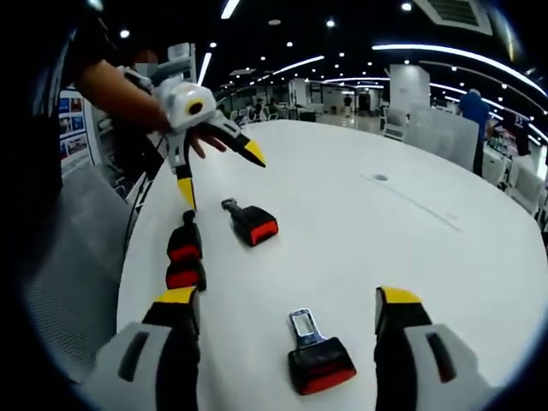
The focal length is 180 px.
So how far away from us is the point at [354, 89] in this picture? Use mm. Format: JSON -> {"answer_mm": 4873}
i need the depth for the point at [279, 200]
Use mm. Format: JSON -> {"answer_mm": 356}
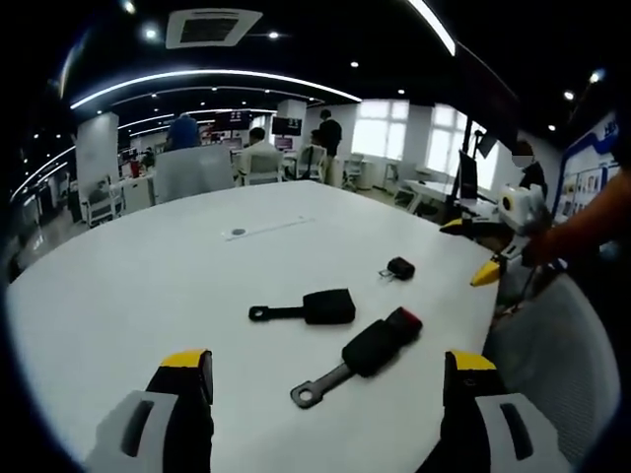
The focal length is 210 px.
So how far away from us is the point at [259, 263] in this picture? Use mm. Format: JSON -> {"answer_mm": 408}
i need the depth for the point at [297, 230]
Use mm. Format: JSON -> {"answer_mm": 563}
